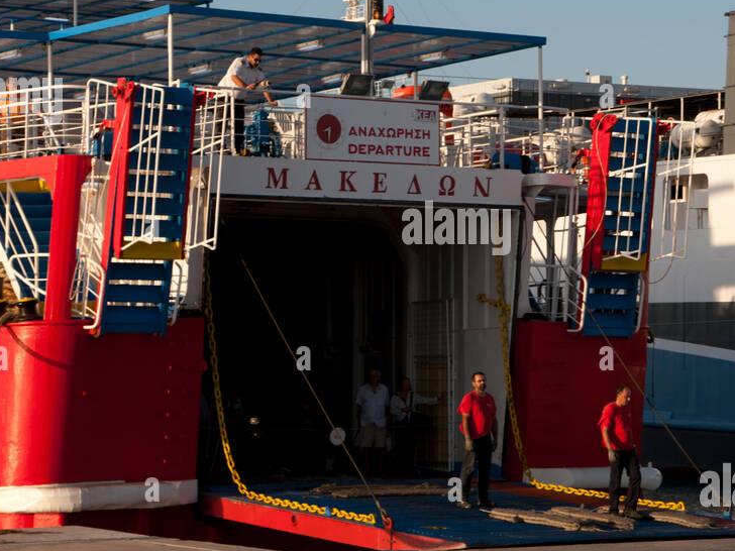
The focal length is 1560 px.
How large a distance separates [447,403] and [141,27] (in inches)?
273

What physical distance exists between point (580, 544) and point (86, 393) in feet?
19.6

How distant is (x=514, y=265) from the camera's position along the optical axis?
21.7m

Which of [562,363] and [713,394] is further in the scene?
[713,394]

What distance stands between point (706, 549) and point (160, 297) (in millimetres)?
6946

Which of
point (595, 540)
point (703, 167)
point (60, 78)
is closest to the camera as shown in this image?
point (595, 540)

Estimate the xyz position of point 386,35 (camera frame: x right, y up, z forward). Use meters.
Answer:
(0.29, 3.72, 24.27)

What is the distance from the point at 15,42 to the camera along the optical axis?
24.2 m

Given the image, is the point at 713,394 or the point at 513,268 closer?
the point at 513,268

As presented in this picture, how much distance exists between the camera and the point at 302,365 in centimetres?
2482

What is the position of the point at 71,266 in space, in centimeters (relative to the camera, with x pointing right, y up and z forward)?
(-340, 10, 1824)

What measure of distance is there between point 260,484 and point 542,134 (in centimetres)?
618

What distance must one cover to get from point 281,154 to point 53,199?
325 cm

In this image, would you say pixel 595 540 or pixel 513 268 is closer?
pixel 595 540

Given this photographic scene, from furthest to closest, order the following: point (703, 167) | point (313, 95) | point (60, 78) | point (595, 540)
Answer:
point (703, 167)
point (60, 78)
point (313, 95)
point (595, 540)

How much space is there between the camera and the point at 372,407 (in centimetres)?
2217

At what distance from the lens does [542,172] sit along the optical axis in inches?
861

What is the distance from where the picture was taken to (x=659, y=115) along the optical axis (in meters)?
42.7

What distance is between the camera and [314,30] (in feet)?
77.8

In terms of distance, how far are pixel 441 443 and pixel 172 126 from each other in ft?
24.9

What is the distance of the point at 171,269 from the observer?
1827 centimetres

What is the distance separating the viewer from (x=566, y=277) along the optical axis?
2150 centimetres

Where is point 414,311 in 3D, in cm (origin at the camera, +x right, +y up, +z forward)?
(71, -54, 2367)
